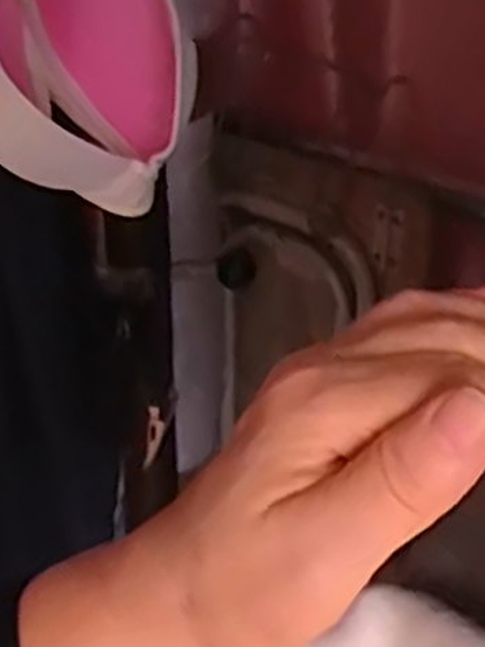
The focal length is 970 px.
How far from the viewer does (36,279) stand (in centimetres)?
75.4

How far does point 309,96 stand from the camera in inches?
36.61

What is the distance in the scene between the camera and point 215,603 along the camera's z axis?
239mm

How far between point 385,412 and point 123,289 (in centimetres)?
56.4

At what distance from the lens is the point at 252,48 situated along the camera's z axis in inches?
35.99

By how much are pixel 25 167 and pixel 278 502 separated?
0.344m

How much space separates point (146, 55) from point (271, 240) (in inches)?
12.97

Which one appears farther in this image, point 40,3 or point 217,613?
point 40,3

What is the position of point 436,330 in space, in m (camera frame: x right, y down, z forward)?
(0.050, 0.001, 0.250)

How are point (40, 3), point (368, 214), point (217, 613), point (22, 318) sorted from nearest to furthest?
1. point (217, 613)
2. point (40, 3)
3. point (22, 318)
4. point (368, 214)

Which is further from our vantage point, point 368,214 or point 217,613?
point 368,214

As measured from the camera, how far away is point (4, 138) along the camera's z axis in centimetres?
51.4

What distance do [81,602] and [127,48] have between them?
17.11 inches

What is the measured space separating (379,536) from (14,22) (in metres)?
0.421

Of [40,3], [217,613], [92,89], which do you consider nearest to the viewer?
[217,613]

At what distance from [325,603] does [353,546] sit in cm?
1.5

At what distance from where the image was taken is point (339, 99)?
3.032ft

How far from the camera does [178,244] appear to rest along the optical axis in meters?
0.939

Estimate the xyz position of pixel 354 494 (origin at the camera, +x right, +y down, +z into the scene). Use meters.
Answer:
(0.025, 0.038, 0.226)

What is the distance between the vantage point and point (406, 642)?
287 millimetres

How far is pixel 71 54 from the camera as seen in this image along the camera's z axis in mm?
590

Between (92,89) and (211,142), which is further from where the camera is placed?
(211,142)

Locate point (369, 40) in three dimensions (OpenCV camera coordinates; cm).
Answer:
(12.1, -26.7, 88.9)
